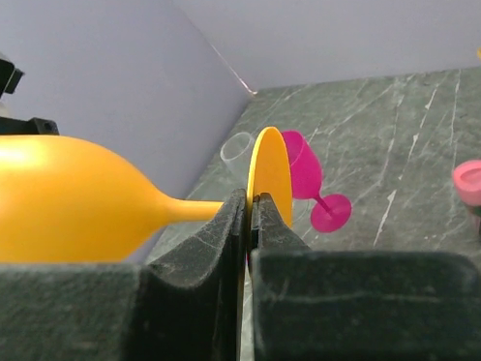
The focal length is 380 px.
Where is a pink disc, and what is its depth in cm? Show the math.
Position in the image: (325, 223)
Endpoints: (315, 229), (346, 197)
Apparent size = sqrt((346 - 315)^2 + (229 - 197)^2) = 45 px
Physical size ≈ 7.4 cm
Depth = focal length * physical size / apparent size = 380 * 7.4 / 45 = 62.5 cm
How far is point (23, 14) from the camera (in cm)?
68.6
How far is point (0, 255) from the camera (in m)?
0.156
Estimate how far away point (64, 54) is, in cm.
73.7
